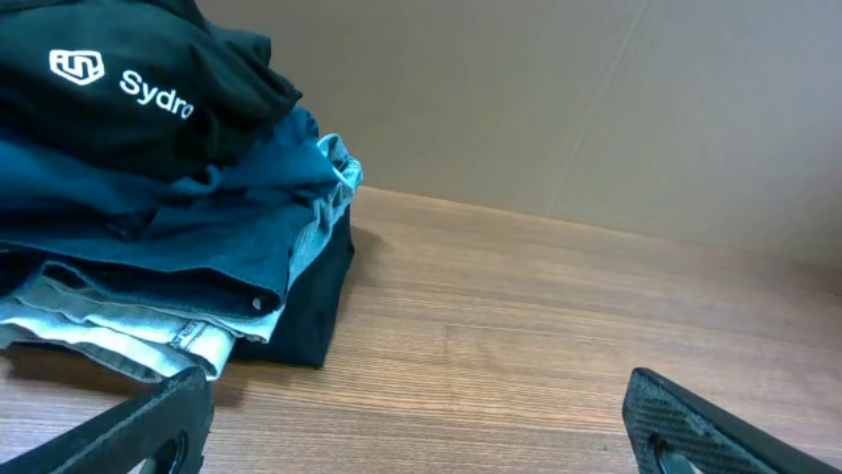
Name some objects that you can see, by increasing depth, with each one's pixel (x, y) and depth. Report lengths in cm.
1. black folded garment: [150, 88], 22.5 cm
2. dark blue folded garment: [222, 244], 26.9 cm
3. black folded garment: [304, 331], 31.8 cm

